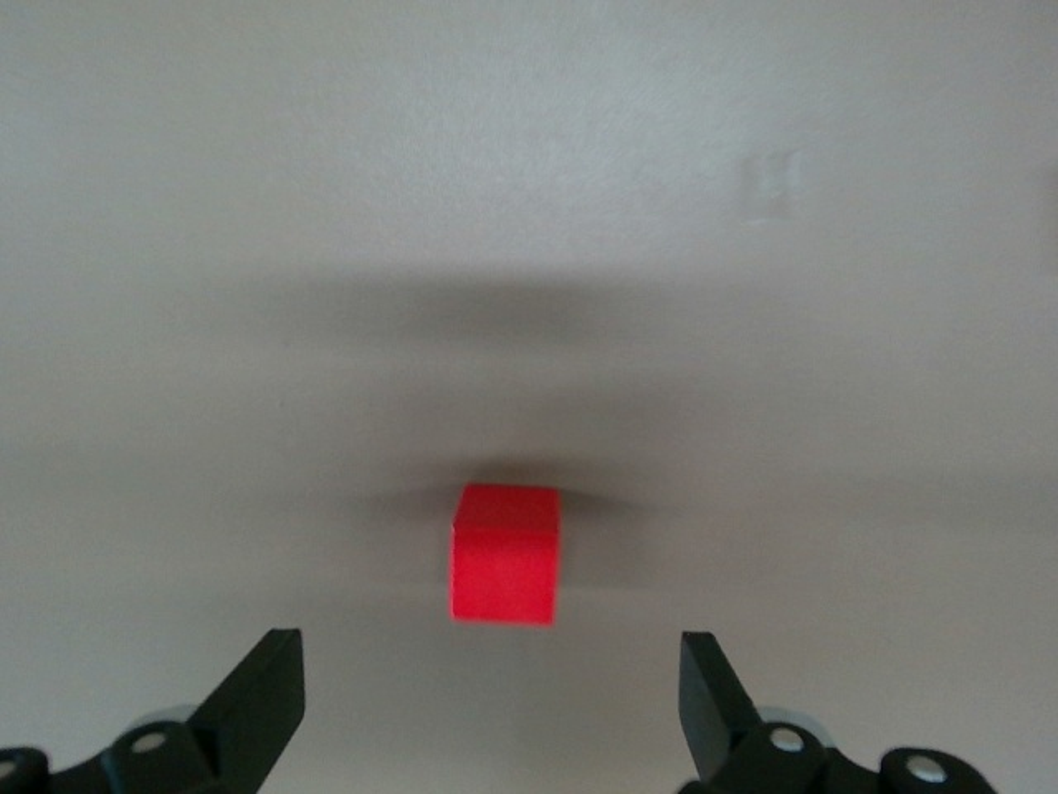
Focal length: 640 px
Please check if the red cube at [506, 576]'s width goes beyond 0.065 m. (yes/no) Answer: no
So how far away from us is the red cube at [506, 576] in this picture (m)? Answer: 0.285 m
